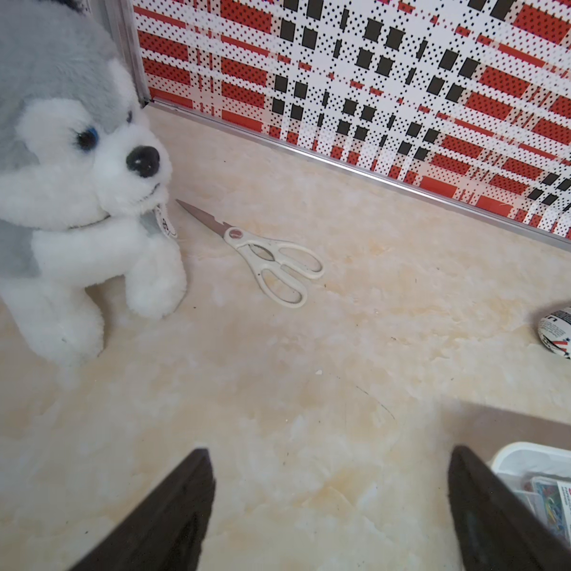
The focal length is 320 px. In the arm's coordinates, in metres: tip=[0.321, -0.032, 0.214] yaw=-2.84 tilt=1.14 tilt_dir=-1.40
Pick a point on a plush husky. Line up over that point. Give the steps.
Plush husky: pixel (2, 82)
Where the gripper would land: (259, 513)
Gap right in the image ≈ -0.151 m
Gap up in the image ≈ 0.135 m
Image right, in the arm's axes = (cos(yaw), sin(yaw)) = (cos(-2.84), sin(-2.84)) = (-0.955, -0.297)
Image up, in the arm's axes = (-sin(yaw), cos(yaw)) = (0.297, -0.955)
Move = gap right * image right + gap up * image up = -0.151 * (-0.955, -0.297) + 0.135 * (0.297, -0.955) = (0.184, -0.084) m
Goal = tip + move = (0.321, -0.032) + (0.184, -0.084) = (0.505, -0.116) m
Length of the move = sqrt(0.184^2 + (-0.084)^2) = 0.202 m
Lined up to begin with (within 0.02 m)? 0.202 >= 0.02, so no
